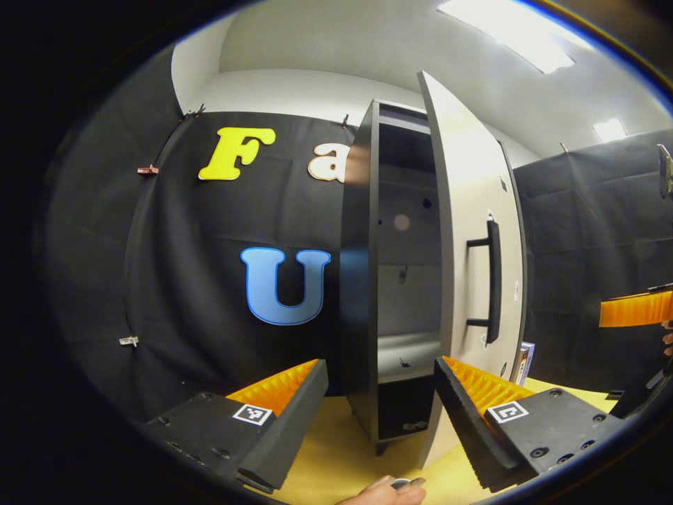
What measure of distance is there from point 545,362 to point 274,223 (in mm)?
1600

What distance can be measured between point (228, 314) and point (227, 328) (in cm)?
5.8

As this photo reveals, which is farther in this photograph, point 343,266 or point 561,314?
point 561,314

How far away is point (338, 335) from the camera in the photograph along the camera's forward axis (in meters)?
0.741

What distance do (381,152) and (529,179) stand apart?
3.258ft

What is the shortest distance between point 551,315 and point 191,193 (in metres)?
1.824

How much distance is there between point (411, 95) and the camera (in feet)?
4.500

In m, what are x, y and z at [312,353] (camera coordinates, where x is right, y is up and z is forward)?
(-0.099, -0.403, 0.719)

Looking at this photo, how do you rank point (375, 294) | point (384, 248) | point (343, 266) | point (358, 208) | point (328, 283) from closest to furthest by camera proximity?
point (375, 294)
point (358, 208)
point (343, 266)
point (384, 248)
point (328, 283)

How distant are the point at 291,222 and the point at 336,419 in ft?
2.543

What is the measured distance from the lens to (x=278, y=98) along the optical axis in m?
0.959

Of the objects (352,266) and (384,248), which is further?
(384,248)

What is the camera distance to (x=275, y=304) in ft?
2.325

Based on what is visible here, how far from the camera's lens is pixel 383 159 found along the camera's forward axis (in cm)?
62.6

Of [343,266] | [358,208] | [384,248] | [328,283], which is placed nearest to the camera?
[358,208]

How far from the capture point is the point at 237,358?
0.661 m

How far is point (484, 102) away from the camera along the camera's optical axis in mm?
1271

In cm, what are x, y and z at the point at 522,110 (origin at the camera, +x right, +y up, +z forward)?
(163.7, 157.8, 112.4)

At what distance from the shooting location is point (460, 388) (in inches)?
3.25

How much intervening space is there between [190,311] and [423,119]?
0.949 meters

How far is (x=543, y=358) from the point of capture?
2.353 ft

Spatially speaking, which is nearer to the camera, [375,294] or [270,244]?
[375,294]

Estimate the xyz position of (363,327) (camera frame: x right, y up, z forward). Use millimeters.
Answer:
(41, -140, 349)
